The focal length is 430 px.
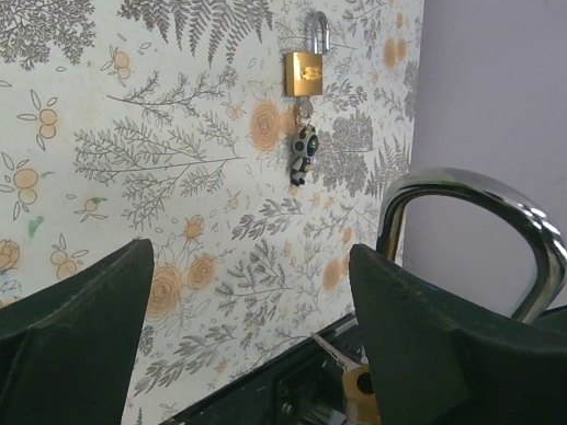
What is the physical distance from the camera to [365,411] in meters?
0.153

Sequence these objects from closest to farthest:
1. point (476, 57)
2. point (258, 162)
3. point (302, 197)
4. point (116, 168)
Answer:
point (116, 168), point (258, 162), point (302, 197), point (476, 57)

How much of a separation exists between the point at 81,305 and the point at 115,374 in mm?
32

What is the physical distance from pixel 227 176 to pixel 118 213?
0.346ft

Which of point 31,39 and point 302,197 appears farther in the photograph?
point 302,197

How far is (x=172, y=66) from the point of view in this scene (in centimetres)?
29.5

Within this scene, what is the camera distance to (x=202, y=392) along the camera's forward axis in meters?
0.368

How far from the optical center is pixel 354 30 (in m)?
0.495

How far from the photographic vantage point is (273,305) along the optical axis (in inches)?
17.18

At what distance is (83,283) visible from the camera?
0.330 feet

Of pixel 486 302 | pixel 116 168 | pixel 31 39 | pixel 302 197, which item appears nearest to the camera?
pixel 31 39

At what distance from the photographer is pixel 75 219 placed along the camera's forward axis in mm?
253

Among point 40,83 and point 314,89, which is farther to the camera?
point 314,89

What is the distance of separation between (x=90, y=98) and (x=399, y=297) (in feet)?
0.737

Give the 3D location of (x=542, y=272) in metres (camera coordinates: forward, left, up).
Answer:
(0.105, -0.060, -0.014)

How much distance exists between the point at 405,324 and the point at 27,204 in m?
0.217

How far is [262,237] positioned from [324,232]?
11.4 centimetres

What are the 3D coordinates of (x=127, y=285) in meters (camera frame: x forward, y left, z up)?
(0.121, 0.045, -0.021)

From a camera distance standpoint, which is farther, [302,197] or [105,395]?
[302,197]

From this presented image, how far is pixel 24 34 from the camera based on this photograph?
214 mm

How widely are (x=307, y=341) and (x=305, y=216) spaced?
0.493 ft

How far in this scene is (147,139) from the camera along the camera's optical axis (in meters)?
0.287

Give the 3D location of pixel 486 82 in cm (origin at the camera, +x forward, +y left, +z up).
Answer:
(64.8, -29.9, 19.2)
